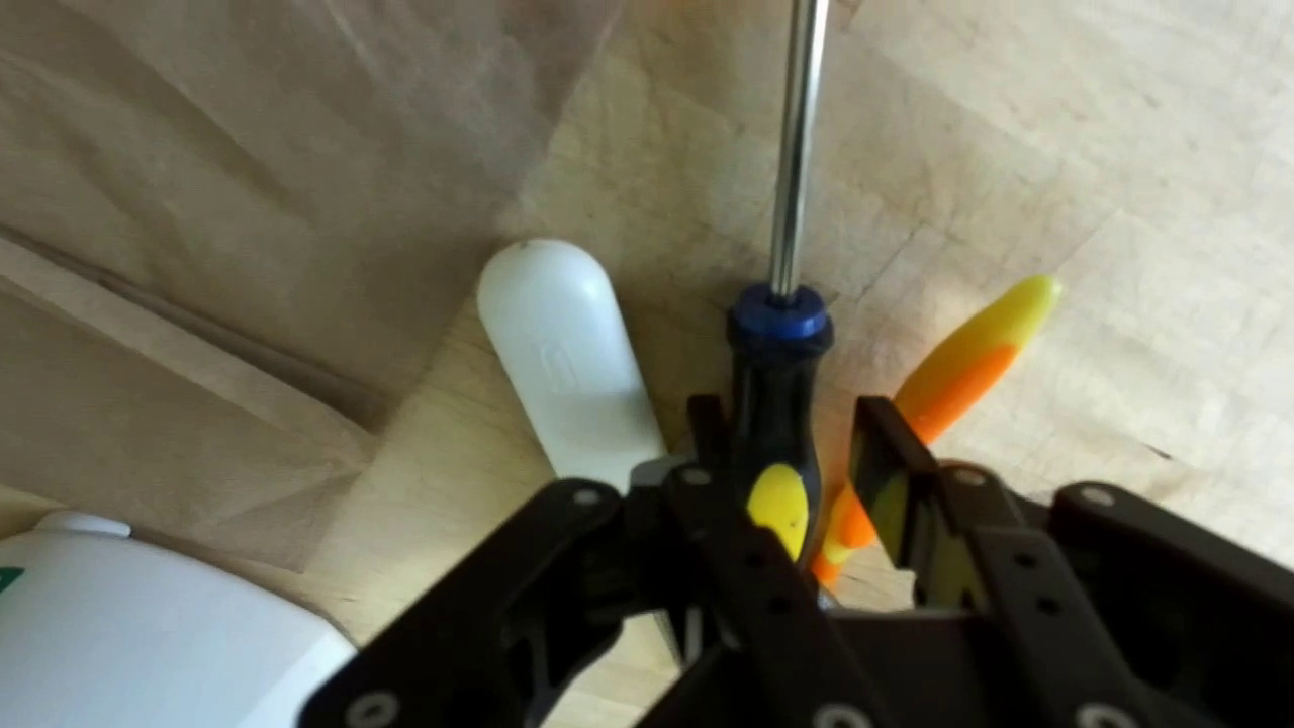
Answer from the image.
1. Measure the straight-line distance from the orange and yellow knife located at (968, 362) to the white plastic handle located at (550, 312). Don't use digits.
three inches
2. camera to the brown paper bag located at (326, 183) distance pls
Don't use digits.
six inches
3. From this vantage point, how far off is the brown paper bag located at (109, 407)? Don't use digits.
seven inches
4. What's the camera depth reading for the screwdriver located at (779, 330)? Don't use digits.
six inches
